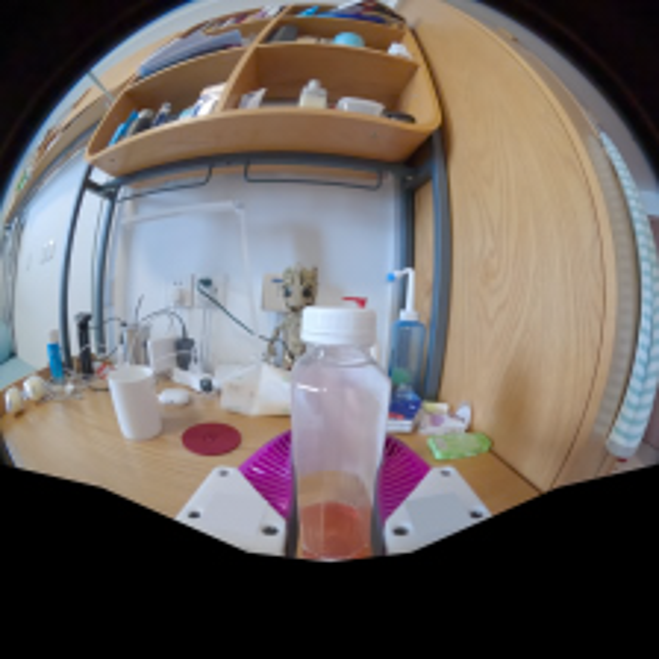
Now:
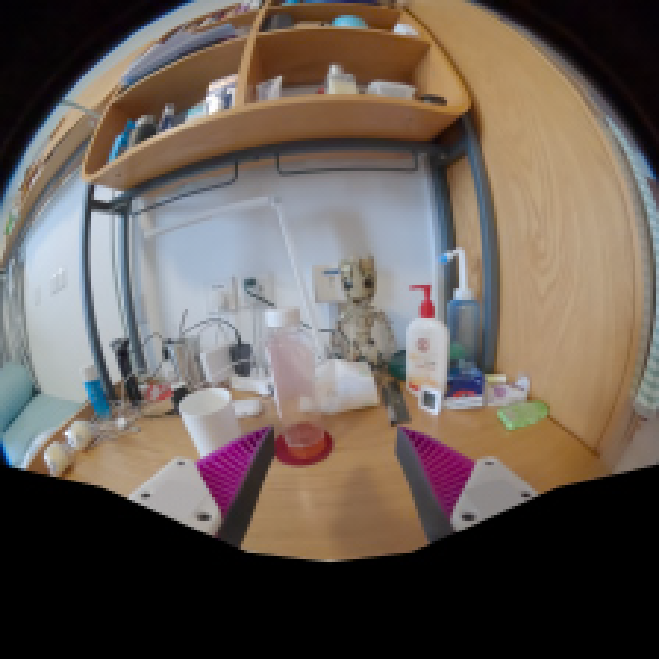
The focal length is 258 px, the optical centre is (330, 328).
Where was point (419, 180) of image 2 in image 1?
[386, 202]
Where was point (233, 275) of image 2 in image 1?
[193, 273]
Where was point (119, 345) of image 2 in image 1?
[81, 318]
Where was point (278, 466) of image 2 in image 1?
[183, 451]
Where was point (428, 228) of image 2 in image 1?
[388, 250]
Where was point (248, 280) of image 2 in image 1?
[204, 280]
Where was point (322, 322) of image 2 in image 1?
[264, 329]
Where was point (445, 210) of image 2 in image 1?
[407, 233]
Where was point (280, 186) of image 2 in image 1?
[250, 194]
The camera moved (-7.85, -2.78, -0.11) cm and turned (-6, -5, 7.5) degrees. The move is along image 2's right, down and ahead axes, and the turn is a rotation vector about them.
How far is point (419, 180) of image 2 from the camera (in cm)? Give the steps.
In image 1: (386, 202)
Lens distortion: too large to triangulate
Estimated depth: about 55.2 cm
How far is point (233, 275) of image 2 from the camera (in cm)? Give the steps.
In image 1: (193, 273)
Lens distortion: too large to triangulate
Estimated depth: about 57.6 cm
